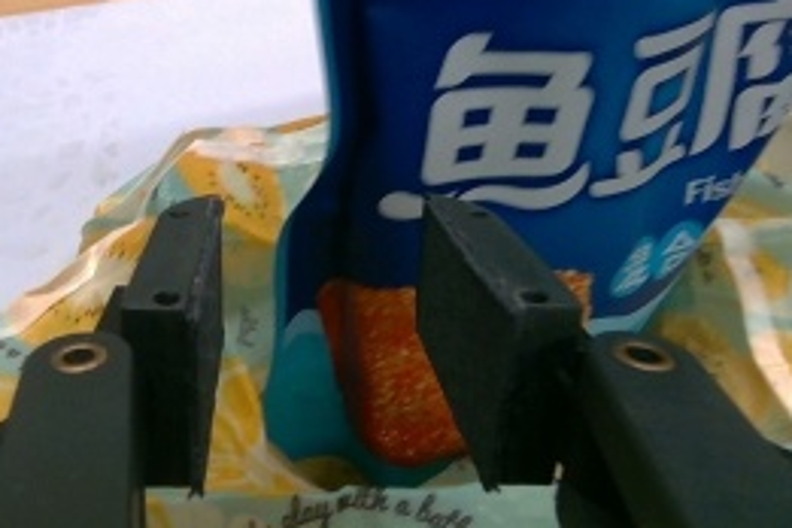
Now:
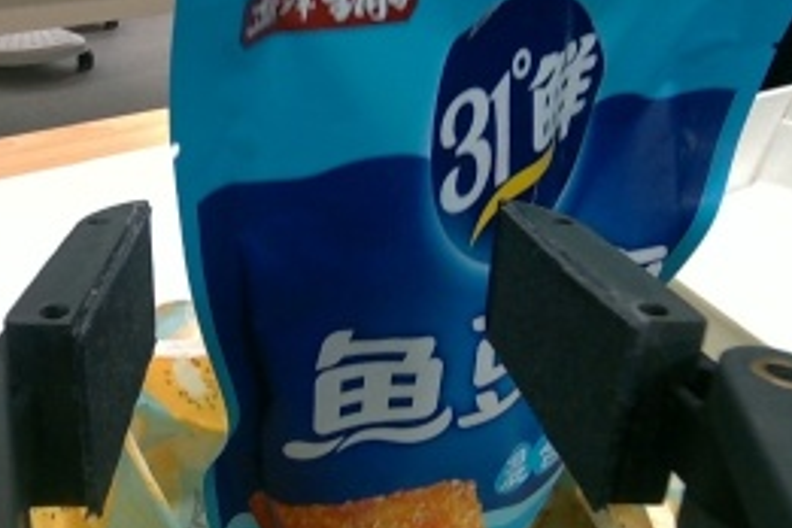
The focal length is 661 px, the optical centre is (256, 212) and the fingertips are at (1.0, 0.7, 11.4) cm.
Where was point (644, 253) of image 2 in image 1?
out of view
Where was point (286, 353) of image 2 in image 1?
[403, 58]
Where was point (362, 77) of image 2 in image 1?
out of view
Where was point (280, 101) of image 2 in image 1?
out of view
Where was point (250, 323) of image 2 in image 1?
[362, 12]
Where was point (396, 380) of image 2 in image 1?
[530, 117]
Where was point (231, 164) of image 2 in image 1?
out of view
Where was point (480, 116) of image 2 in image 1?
out of view
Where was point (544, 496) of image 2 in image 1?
[656, 305]
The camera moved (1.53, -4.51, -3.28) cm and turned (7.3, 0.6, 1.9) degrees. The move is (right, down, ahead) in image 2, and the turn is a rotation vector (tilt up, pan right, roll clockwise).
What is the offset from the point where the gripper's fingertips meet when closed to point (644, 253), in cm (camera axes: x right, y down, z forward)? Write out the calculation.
Match in image 1: out of view, so can't triangulate
Estimated depth ≈ 18.6 cm
Right of the camera = (x - centre x) · depth / focal length = (644 - 256) · 18.6 / 661 = 10.9 cm
Down from the camera = (y - centre y) · depth / focal length = (253 - 212) · 18.6 / 661 = 1.2 cm
Offset = (right, down, depth) - fingertips = (10.9, 1.2, 18.6) - (1.0, 0.7, 11.4) = (9.9, 0.5, 7.2) cm
Between the fingers? no
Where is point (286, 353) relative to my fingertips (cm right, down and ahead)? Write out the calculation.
Match in image 1: (403, 58)
Lens distortion: small
Without the rotation = (403, 58) rotated by (-7.3, -0.6, -1.9) degrees = (389, 140)
Shift in y = 140 - 353 = -213 px
Pixels from centre = 140 - 212 = -72 px
Depth = (focal length · move down - pixels from centre · move ahead) / shift = (661 · (-4.51) - (-72) · (-3.28)) / (-213) = (-2981.11 - 236.16) / (-213) = -3217.27 / (-213) = 15.1 cm
Right of the camera = (x - centre x) · depth / focal length = (286 - 256) · 15.1 / 661 = 0.7 cm
Down from the camera = (y - centre y) · depth / focal length = (353 - 212) · 15.1 / 661 = 3.2 cm
Offset = (right, down, depth) - fingertips = (0.7, 3.2, 15.1) - (1.0, 0.7, 11.4) = (-0.3, 2.5, 3.7) cm
Between the fingers? no
